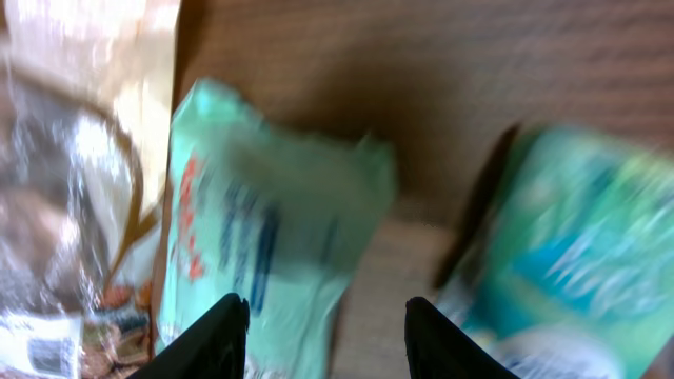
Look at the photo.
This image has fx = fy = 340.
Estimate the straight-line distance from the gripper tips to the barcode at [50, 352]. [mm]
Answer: 130mm
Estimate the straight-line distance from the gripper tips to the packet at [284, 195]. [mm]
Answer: 36mm
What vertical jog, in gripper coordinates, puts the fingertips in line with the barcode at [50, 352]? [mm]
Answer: down by 49mm
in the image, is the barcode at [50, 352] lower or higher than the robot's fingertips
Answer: lower
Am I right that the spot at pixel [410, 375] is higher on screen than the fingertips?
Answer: no
